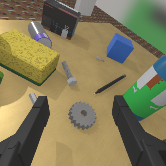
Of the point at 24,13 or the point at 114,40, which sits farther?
the point at 24,13

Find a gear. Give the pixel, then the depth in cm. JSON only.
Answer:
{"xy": [79, 118], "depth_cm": 16.2}

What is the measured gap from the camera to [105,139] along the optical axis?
16.6cm

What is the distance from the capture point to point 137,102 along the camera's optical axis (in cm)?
19.3

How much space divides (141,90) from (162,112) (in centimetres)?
13.4

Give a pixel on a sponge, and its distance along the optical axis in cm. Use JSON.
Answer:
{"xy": [23, 56], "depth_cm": 16.5}

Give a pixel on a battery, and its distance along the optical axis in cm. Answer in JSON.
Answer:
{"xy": [39, 33], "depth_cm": 23.3}

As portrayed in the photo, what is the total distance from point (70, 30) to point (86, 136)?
0.873ft

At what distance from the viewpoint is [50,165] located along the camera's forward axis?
121mm

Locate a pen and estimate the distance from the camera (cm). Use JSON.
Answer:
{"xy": [110, 84], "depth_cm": 24.9}

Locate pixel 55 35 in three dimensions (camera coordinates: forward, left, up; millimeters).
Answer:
(321, 72, 127)

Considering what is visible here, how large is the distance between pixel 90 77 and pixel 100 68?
5.5cm

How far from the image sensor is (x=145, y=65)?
0.426 metres

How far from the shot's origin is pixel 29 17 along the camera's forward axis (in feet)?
6.407

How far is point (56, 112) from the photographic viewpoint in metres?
0.167

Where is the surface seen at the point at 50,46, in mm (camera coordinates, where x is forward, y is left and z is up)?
(250, 69, 76)

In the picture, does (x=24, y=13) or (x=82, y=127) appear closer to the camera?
(x=82, y=127)

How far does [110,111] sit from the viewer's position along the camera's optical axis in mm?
208

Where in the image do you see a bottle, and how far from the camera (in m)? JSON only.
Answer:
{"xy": [162, 83], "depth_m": 0.161}

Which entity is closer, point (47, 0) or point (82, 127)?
point (82, 127)

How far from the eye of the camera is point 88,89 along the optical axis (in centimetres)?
22.6

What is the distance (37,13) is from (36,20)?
11.00 inches

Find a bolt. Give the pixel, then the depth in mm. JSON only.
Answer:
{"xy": [71, 79], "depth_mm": 203}
